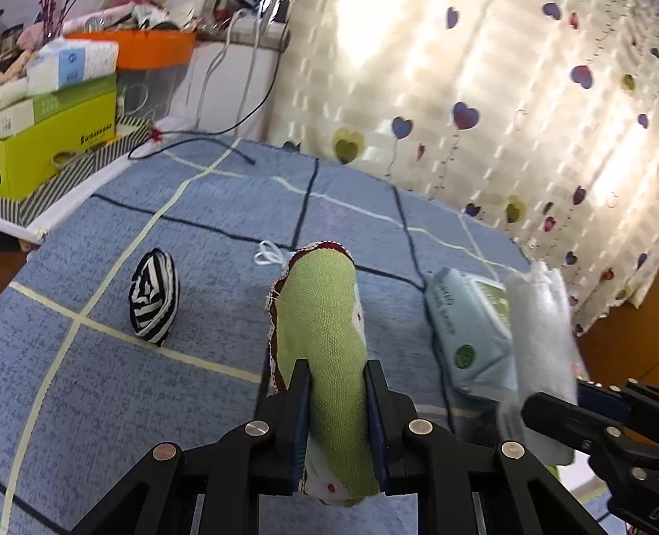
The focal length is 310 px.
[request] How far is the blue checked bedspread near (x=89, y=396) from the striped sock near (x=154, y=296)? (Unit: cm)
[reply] roughly 9.2 cm
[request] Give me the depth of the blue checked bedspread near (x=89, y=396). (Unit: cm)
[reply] Looks like 14.8 cm.
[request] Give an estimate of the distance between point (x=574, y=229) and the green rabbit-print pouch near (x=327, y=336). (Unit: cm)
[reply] They're about 101.2 cm apart.
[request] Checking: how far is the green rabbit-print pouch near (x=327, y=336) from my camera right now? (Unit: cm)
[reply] It's roughly 11.3 cm from the lens.
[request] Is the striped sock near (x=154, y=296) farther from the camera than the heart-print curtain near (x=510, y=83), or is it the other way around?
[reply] The heart-print curtain, I'd say.
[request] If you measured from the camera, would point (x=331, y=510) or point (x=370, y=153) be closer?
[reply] The nearer one is point (x=331, y=510).
